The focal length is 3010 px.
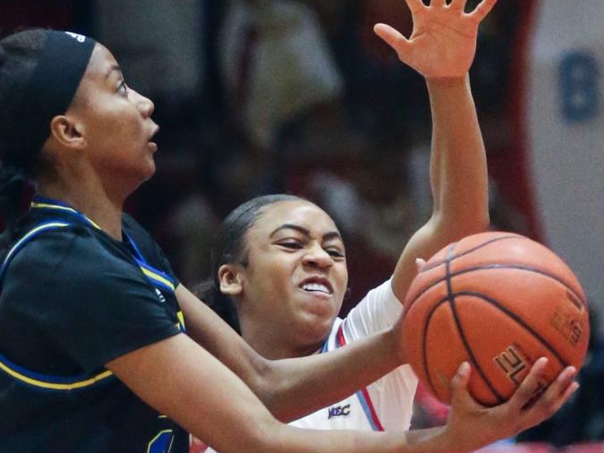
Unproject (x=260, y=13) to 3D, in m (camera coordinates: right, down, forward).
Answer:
(-0.29, -1.49, 21.07)

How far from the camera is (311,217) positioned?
7.04 m

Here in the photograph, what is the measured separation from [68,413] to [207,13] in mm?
16805

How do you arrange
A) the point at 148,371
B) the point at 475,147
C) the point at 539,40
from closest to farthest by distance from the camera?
the point at 148,371 → the point at 475,147 → the point at 539,40

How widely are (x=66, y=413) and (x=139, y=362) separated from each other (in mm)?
222

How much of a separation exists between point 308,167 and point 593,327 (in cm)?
455

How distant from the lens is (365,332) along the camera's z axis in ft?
21.5

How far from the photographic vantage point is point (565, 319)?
16.3 feet

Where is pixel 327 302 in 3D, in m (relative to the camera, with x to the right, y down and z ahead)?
(0.06, 0.17, 6.86)

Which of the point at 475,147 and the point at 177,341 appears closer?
the point at 177,341

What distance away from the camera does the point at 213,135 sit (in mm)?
21636

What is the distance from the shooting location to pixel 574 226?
758 inches

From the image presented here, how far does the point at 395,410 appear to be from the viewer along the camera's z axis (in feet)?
22.0

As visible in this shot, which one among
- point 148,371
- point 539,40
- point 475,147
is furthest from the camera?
point 539,40

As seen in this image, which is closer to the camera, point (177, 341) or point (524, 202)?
point (177, 341)

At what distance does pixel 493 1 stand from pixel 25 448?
50.4 inches

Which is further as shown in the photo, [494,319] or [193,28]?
[193,28]

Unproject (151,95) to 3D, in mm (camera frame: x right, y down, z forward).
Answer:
(-1092, -949, 21833)

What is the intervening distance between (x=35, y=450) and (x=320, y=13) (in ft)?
52.3

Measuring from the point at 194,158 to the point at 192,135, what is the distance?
0.18 m

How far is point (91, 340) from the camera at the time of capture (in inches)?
195

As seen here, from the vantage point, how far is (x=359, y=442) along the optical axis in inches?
195

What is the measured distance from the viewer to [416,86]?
20470 millimetres
